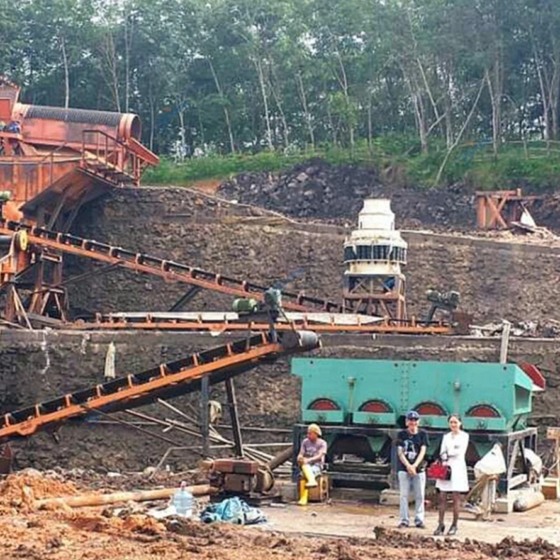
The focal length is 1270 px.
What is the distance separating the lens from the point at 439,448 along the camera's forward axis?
45.5 ft

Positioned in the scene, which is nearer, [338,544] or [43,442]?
[338,544]

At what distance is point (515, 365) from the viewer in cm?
1447

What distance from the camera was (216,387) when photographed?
23.4 meters

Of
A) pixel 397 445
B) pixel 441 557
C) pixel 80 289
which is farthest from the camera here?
pixel 80 289

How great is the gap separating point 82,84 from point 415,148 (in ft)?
47.3

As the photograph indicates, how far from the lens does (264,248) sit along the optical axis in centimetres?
3206

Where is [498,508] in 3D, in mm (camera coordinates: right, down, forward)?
(2307, 2413, 13435)

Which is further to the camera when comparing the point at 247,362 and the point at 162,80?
the point at 162,80

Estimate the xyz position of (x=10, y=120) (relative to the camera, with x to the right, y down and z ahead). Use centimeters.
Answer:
(-701, -415, 3315)

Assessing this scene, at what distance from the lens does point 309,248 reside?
31.9 metres

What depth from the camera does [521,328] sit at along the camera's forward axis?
28.5 meters

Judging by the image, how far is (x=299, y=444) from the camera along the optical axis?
1449cm

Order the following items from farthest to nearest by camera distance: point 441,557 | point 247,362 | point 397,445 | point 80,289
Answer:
1. point 80,289
2. point 247,362
3. point 397,445
4. point 441,557

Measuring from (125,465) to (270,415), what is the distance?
9.15ft

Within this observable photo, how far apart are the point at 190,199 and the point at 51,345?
10.5 m

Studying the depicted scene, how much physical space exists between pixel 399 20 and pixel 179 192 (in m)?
14.1

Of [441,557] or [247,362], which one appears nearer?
[441,557]

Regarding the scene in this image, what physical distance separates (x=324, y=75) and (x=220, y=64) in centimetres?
473

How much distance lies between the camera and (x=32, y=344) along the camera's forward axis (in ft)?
78.0

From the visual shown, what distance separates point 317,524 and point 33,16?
41165mm

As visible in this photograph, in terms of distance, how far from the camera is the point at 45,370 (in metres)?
23.6

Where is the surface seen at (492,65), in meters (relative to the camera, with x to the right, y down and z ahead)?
(7.07, -7.11, 42.29)
